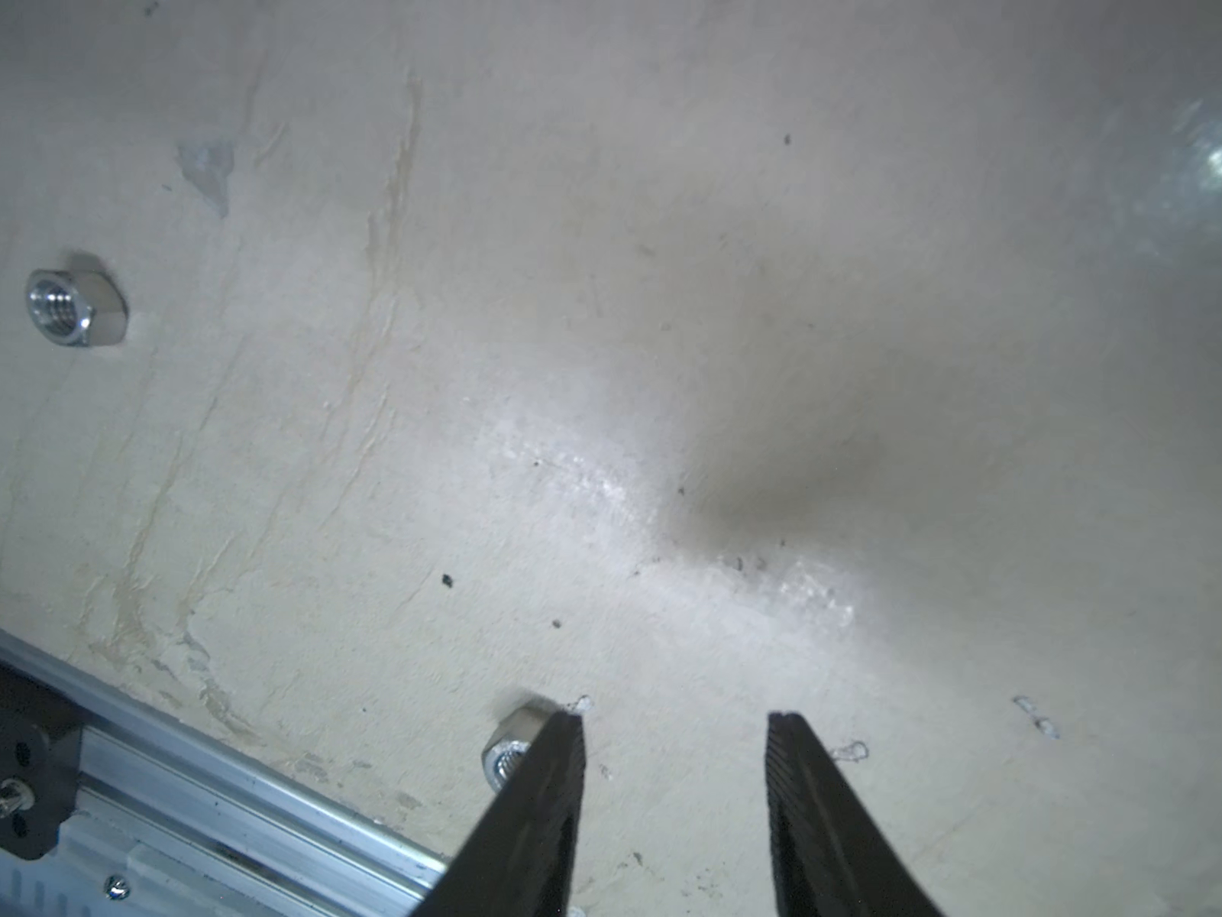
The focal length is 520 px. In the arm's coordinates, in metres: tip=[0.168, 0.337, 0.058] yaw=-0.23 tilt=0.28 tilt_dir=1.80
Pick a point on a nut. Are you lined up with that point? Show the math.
Nut: pixel (75, 303)
Spot straight below the gripper: (701, 604)
Error right in the picture ≈ -0.176 m
Error up in the picture ≈ 0.077 m
Picture right, in the arm's axes = (cos(yaw), sin(yaw)) = (cos(-0.23), sin(-0.23)) = (0.974, -0.228)
Picture up, in the arm's axes = (-sin(yaw), cos(yaw)) = (0.228, 0.974)
Move = error right × picture right + error up × picture up = -0.176 × (0.974, -0.228) + 0.077 × (0.228, 0.974) = (-0.154, 0.115) m
Goal = tip + move = (0.168, 0.337) + (-0.154, 0.115) = (0.014, 0.452) m
Distance to move = √((-0.154)² + 0.115²) = 0.192 m
Lined up (within 0.02 m)? 0.192 ≥ 0.02, so no
